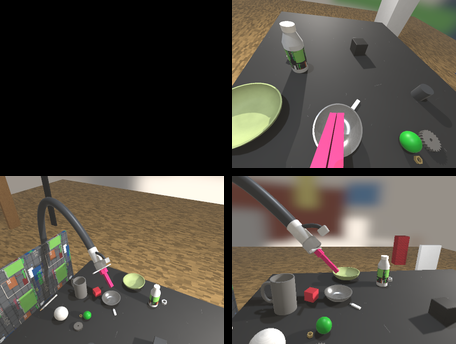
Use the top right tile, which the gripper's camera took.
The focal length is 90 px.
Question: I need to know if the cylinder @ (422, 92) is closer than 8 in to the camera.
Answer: No.

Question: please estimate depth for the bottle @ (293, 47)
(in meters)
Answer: About 0.223 m from the camera.

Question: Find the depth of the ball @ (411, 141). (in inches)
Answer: It's 7.1 in away.

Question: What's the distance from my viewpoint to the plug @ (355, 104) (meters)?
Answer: 0.245 m or so.

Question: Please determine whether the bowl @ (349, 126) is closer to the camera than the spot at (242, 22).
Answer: Yes.

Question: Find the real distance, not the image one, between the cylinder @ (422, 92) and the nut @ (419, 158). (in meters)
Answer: Somewhere around 0.172 m.

